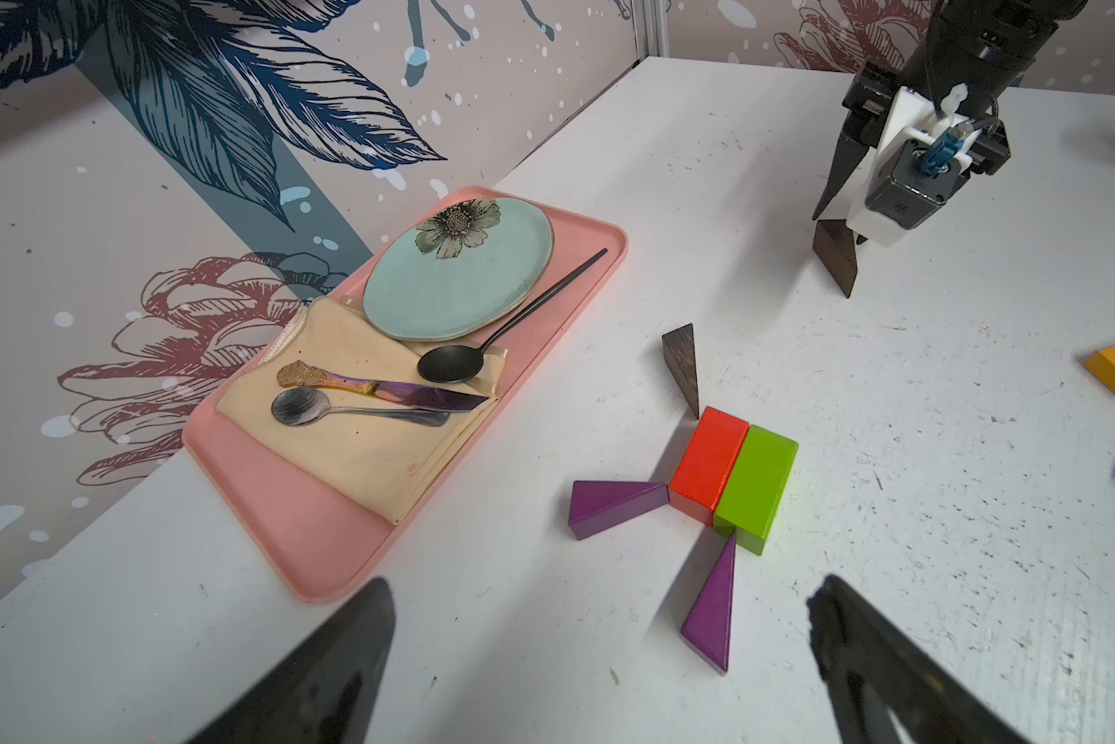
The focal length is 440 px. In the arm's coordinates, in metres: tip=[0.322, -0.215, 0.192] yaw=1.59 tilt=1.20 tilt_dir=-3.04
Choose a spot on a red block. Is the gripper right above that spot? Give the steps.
Red block: at (701, 477)
Spot straight below the gripper: (672, 691)
Gap right in the image ≈ 0.030 m
Gap up in the image ≈ 0.093 m
Image right, in the arm's axes = (cos(yaw), sin(yaw)) = (cos(1.59), sin(1.59)) = (-0.019, 1.000)
Image up, in the arm's axes = (-sin(yaw), cos(yaw)) = (-1.000, -0.019)
Move = gap right × image right + gap up × image up = 0.030 × (-0.019, 1.000) + 0.093 × (-1.000, -0.019) = (-0.094, 0.028) m
Goal = tip + move = (0.322, -0.215) + (-0.094, 0.028) = (0.228, -0.187) m
Length of the move = √((-0.094)² + 0.028²) = 0.098 m
Lined up (within 0.02 m)? 0.098 ≥ 0.02, so no
